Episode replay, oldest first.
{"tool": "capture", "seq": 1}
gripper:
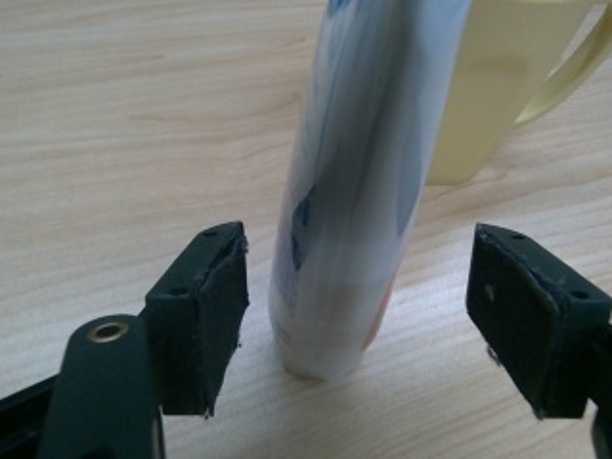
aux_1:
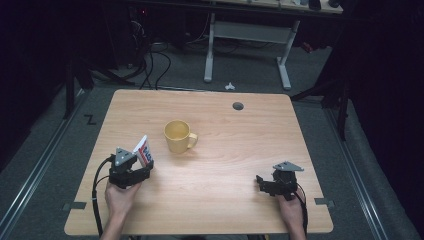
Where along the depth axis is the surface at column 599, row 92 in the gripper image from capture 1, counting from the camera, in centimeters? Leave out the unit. 28.2
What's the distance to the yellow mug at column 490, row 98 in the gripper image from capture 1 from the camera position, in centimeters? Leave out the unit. 16.6
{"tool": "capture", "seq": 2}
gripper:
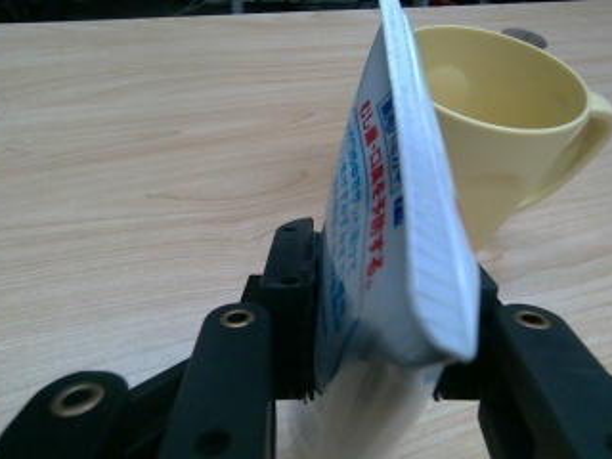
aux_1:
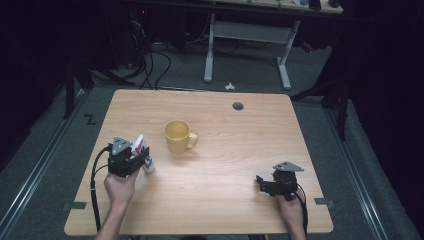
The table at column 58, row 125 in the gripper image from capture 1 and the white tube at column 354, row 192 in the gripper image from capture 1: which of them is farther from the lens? table
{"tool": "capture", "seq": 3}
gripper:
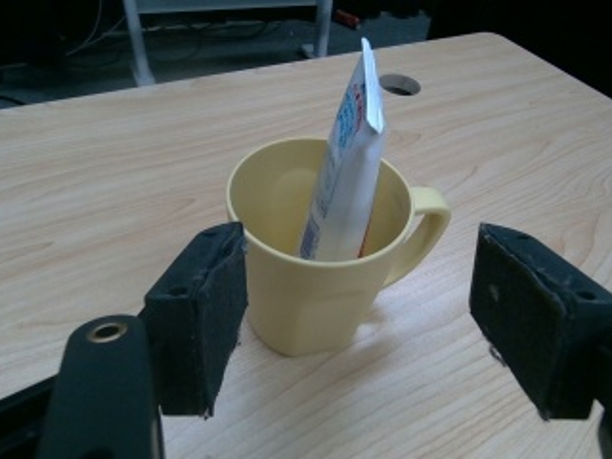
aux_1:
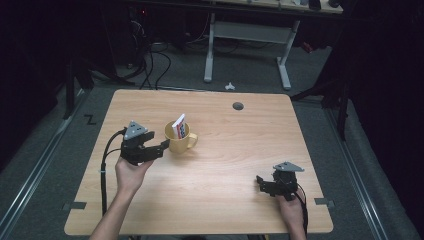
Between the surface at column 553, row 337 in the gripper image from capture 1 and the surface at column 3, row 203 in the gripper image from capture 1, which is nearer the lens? surface at column 553, row 337 in the gripper image from capture 1
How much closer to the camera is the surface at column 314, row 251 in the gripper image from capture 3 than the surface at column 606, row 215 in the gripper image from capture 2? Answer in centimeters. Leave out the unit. 7.8
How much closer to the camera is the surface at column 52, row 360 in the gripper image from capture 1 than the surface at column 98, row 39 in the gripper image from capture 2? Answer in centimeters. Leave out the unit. 20.1
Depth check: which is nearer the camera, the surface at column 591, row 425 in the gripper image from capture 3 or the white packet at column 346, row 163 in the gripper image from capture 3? white packet at column 346, row 163 in the gripper image from capture 3
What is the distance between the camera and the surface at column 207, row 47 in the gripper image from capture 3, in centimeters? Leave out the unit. 183.9
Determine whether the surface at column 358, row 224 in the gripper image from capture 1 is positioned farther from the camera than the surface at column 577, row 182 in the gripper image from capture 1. no
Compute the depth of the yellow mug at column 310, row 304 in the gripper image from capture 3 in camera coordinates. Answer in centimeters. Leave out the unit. 18.7
